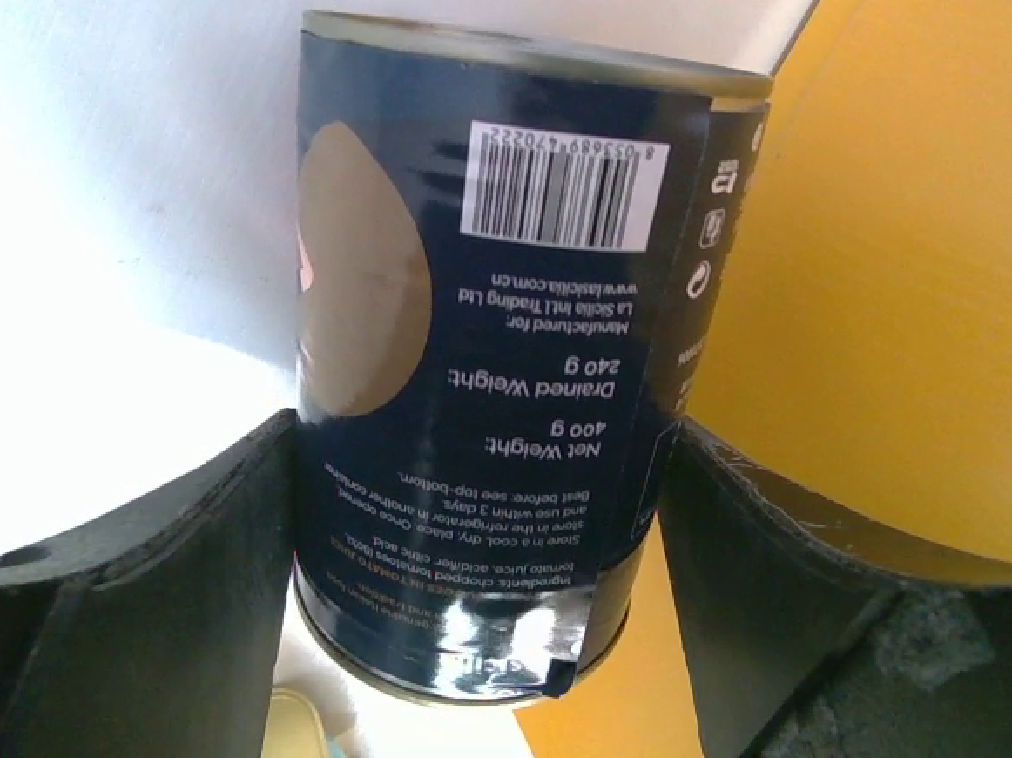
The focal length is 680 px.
[request] To grasp the dark steel can seen at [518, 204], what opening width is needed, in cm?
[reply] 6.2 centimeters
